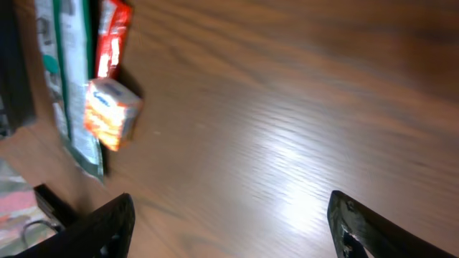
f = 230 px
Find the left/right offset of the barcode relative to the tips of the gripper. [inches]
Answer:
left 5.1 inches
Does the end effector need a leftward or rightward shift to align with the red stick pack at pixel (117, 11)?
Answer:
left
how far do I still have to push forward to be even with the barcode
[inches]
Answer:
7.7 inches
For the hand to aim right at the red stick pack, up or down according to its camera?
Answer:
up
